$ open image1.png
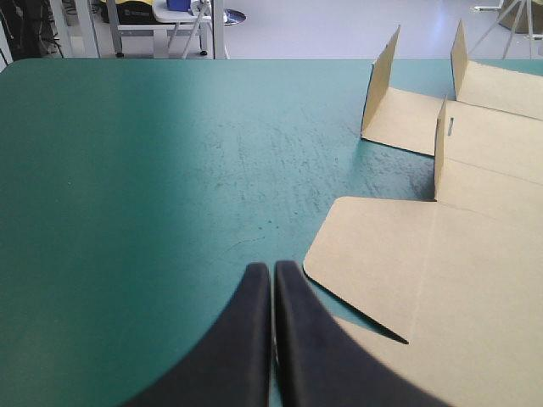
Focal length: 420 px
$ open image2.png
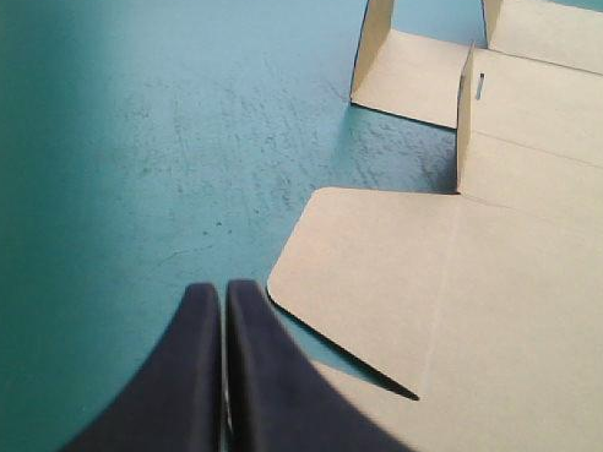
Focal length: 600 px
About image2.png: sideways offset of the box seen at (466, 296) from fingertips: right by 6.0 inches
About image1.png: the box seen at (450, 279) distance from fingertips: 11.6 inches
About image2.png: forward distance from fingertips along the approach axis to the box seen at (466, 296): 8.5 inches
